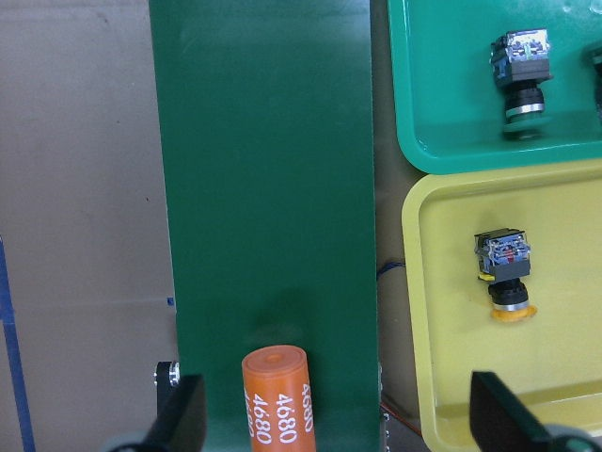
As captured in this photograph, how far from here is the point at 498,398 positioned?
125 mm

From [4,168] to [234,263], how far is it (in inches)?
8.58

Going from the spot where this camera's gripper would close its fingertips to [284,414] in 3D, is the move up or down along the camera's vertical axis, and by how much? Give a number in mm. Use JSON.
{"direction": "down", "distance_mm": 63}

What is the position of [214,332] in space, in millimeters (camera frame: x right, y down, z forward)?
(-67, 80, 318)

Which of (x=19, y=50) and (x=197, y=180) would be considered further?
(x=19, y=50)

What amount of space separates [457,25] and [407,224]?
17.4 centimetres

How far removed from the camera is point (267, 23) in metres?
0.291

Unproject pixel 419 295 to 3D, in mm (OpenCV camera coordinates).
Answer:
(96, 62, 371)

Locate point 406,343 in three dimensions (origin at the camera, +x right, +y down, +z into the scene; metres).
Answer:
(0.093, 0.112, 0.405)

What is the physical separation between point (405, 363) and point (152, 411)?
0.237 metres

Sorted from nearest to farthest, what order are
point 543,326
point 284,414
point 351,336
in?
1. point 284,414
2. point 351,336
3. point 543,326

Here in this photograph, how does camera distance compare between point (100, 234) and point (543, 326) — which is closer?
point (100, 234)

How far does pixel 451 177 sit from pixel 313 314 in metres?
0.159

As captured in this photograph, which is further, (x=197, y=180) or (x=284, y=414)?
(x=197, y=180)

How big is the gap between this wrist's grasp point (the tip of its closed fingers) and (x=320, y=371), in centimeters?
17.6

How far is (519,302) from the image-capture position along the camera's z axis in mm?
376

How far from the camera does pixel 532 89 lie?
35.0cm

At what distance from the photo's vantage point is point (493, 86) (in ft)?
1.234

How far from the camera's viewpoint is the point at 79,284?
37.6 cm

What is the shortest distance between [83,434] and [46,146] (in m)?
0.259

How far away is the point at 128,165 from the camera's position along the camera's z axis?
365mm

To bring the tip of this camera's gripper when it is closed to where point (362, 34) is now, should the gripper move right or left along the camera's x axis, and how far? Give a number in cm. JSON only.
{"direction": "right", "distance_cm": 2.7}

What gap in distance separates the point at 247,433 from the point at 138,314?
140 millimetres

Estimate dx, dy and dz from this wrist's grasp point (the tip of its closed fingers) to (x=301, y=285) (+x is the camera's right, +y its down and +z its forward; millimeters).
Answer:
(-15, -14, 159)

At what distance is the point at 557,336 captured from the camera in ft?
1.360

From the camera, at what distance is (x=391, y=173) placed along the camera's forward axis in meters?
0.383

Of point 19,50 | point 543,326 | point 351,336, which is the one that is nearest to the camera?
point 351,336
